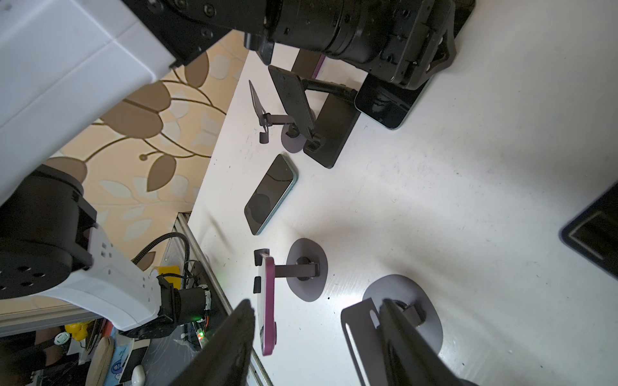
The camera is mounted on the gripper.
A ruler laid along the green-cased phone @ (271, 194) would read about 150 mm.
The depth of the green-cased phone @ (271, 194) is 403 mm.
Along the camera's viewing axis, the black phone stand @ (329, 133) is 338 mm out.
